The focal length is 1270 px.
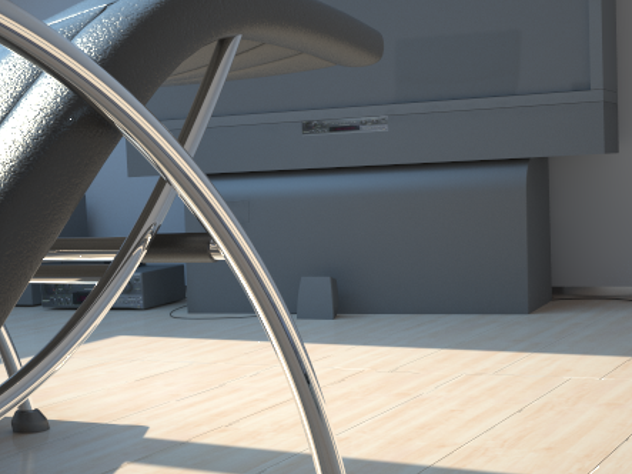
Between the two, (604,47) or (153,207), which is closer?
(153,207)

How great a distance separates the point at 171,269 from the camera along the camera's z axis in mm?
4865

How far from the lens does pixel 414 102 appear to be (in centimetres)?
421

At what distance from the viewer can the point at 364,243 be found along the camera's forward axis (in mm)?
4255

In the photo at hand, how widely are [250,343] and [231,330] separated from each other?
0.32 meters

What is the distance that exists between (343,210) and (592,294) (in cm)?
93

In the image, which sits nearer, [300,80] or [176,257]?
[176,257]

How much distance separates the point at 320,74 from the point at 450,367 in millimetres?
1544

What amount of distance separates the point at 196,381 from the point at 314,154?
1496 mm

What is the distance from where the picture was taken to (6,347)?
242cm

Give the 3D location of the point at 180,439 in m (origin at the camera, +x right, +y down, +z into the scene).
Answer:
(-0.26, 0.38, 2.36)

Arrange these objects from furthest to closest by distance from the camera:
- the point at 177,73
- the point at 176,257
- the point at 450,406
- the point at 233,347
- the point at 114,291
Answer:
the point at 233,347
the point at 450,406
the point at 177,73
the point at 176,257
the point at 114,291

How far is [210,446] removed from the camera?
2.29 meters

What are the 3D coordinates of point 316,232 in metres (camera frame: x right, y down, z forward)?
(0.00, -0.02, 4.31)

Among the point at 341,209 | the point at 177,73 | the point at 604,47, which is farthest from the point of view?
the point at 341,209

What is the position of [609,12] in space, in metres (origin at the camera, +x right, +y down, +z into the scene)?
(0.93, -0.71, 4.13)

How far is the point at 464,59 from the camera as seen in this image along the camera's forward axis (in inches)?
163

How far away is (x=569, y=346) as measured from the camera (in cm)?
335

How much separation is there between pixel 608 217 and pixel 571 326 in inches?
30.8

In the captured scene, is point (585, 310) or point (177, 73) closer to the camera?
point (177, 73)

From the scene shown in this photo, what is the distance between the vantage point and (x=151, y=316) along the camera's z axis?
4.46 meters

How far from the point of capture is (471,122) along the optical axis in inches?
163

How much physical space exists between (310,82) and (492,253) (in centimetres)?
86
